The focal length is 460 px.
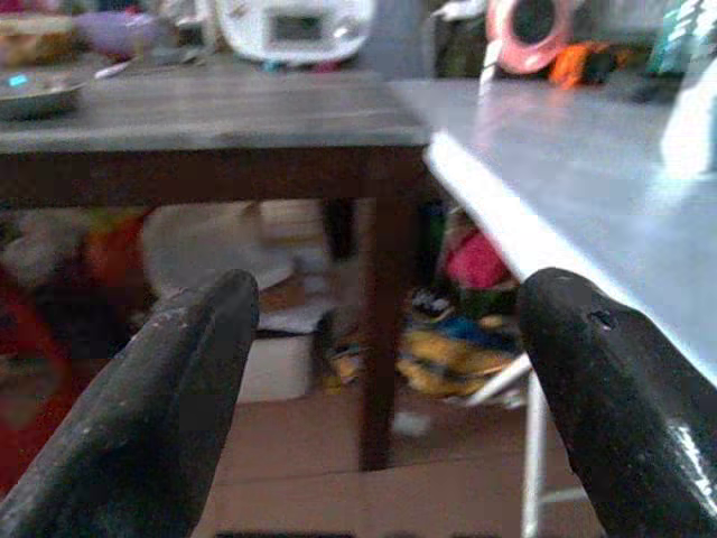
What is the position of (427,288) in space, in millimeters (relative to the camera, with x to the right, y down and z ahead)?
(141, 45, 987)

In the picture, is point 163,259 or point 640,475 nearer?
point 640,475

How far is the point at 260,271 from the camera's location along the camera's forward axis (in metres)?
0.935

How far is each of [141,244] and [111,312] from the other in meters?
0.207

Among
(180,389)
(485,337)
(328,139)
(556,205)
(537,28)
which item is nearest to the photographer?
(180,389)

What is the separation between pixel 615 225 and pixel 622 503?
28.6cm

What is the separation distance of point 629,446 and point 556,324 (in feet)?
0.080

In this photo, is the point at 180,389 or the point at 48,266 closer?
the point at 180,389

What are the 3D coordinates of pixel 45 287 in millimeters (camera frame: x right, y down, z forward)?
(-699, 44, 1003)

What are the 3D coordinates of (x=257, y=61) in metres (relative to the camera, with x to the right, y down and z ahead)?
(-0.180, -0.356, 0.784)

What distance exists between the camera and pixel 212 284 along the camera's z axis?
0.085 meters

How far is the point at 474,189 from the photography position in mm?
395

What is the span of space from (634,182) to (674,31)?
1.670ft

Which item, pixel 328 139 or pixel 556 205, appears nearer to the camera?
pixel 556 205

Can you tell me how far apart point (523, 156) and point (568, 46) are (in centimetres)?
41.2

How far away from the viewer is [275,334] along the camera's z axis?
921 millimetres

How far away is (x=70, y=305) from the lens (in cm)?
102.2

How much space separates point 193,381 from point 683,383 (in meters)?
0.068

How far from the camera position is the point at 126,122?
492 millimetres

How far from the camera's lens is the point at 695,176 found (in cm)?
36.5

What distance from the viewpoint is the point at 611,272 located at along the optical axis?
0.849 feet

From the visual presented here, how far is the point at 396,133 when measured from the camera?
0.481 meters

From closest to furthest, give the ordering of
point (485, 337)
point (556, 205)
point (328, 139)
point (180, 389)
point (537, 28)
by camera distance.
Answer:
point (180, 389), point (556, 205), point (328, 139), point (537, 28), point (485, 337)
